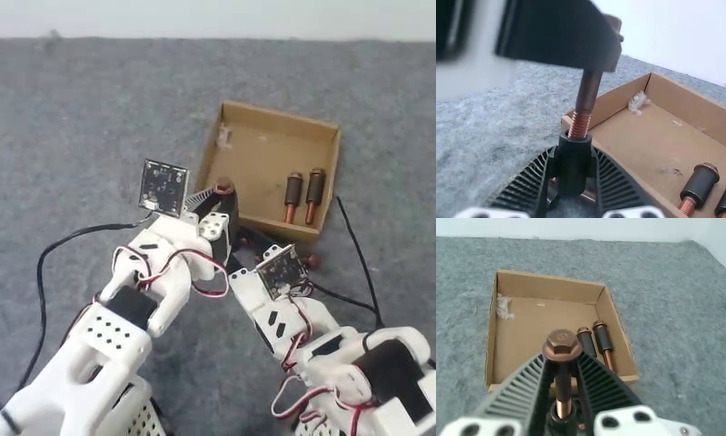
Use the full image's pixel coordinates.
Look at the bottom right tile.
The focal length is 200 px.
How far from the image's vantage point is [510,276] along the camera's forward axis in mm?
267

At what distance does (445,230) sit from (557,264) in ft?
0.647

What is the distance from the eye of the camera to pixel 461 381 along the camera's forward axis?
20.5 centimetres

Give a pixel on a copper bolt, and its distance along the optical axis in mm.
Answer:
(562,347), 102 mm

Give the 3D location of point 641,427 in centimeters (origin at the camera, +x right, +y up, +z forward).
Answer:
(2.1, -3.5, 7.1)

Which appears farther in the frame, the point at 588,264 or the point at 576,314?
the point at 588,264

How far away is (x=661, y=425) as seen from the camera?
7.2 cm

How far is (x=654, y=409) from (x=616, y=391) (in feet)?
0.606

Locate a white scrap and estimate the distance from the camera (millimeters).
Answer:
(504,306), 266 millimeters

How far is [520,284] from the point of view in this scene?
0.280 metres

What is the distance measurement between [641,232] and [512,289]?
1.306 feet

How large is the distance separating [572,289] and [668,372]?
18.1 centimetres

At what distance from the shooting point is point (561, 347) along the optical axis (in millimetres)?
102

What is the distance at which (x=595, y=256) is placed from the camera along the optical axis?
0.441m

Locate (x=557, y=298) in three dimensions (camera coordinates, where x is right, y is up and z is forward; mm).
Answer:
(-35, 44, 313)

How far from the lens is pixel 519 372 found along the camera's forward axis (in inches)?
4.00

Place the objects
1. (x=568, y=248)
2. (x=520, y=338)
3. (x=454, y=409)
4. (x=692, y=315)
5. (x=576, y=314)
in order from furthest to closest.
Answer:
(x=568, y=248) → (x=692, y=315) → (x=576, y=314) → (x=520, y=338) → (x=454, y=409)

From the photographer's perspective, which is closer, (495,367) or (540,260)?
(495,367)

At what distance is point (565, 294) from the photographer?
0.310m
